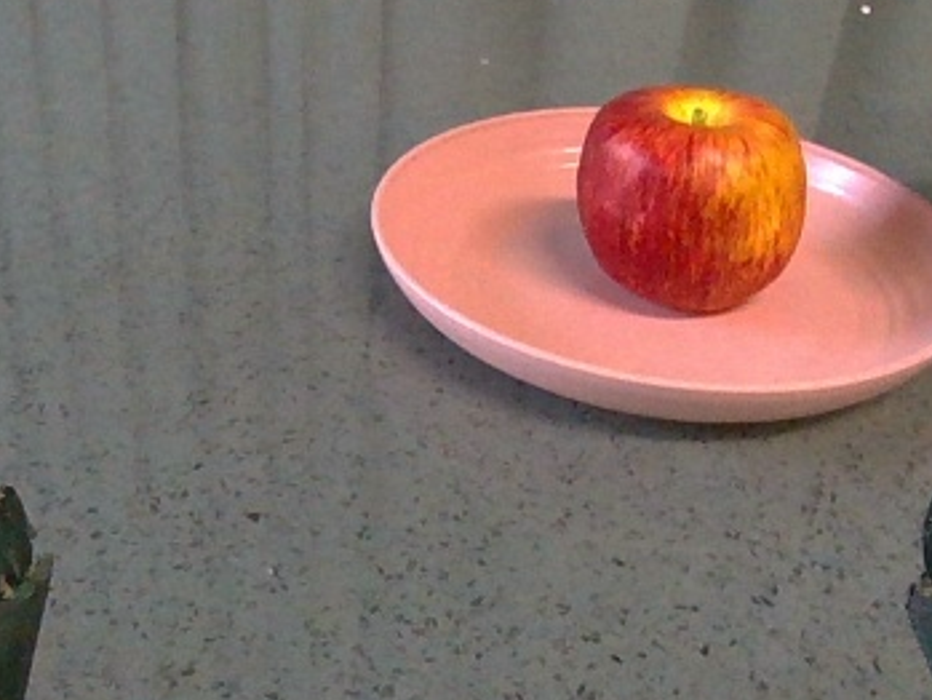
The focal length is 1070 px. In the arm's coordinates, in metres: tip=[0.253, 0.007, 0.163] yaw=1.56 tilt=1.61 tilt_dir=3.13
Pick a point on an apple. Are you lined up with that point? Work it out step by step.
Apple: at (692, 193)
Spot straight below the gripper: below the image
Gap right in the image ≈ 0.088 m
Gap up in the image ≈ 0.205 m
Image right, in the arm's axes = (cos(yaw), sin(yaw)) = (cos(1.56), sin(1.56)) = (0.011, 1.000)
Image up, in the arm's axes = (-sin(yaw), cos(yaw)) = (-1.000, 0.011)
Move = gap right * image right + gap up * image up = 0.088 * (0.011, 1.000) + 0.205 * (-1.000, 0.011) = (-0.204, 0.090) m
Goal = tip + move = (0.253, 0.007) + (-0.204, 0.090) = (0.049, 0.097) m
Distance to move = sqrt((-0.204)^2 + 0.090^2) = 0.223 m
Lined up (within 0.02 m)? 0.223 >= 0.02, so no
